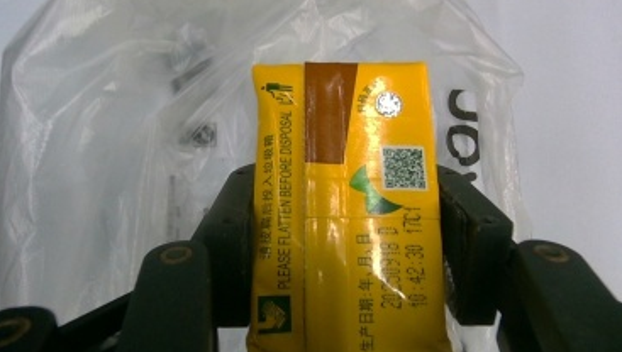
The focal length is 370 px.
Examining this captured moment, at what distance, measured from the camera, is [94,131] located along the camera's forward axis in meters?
0.167

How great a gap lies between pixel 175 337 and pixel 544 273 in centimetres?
6.0

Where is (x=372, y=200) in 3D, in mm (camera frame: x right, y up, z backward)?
(14, -5, -82)

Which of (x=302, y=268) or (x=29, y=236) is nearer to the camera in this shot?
(x=302, y=268)

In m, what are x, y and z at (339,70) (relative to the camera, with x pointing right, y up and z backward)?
(0.007, 0.026, -0.089)

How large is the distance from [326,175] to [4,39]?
0.243m

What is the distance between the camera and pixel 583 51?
9.68 inches

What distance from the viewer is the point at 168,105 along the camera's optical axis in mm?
210

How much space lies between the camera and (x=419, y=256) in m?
0.079

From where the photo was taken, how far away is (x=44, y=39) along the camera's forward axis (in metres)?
0.154

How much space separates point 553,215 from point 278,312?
23.1cm

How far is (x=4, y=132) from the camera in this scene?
0.154m

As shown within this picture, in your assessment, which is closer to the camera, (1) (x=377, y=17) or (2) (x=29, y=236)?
(2) (x=29, y=236)

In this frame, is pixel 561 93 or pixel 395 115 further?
pixel 561 93

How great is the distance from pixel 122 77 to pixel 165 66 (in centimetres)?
2.2

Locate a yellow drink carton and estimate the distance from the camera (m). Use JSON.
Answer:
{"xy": [344, 205], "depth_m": 0.081}

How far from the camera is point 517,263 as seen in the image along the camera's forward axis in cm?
6.8

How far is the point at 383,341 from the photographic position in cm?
7.6
